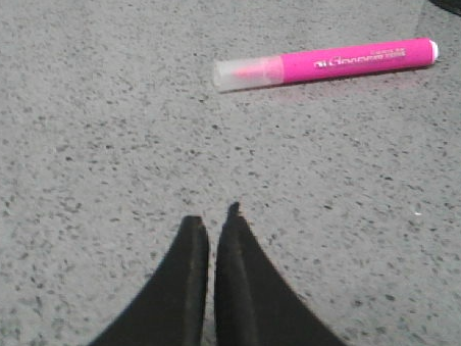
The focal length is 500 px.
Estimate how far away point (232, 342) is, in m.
0.085
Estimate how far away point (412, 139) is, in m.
0.233
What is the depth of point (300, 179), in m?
0.206
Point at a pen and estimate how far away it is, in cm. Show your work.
Pixel: (408, 53)
Edge pixels: (323, 49), (327, 78)
Apparent size = √((327 − 323)² + (78 − 49)²) = 29 px
Actual size ≈ 1.6 cm
Depth = focal length × actual size / apparent size = 500 × 1.6 / 29 = 27.6 cm
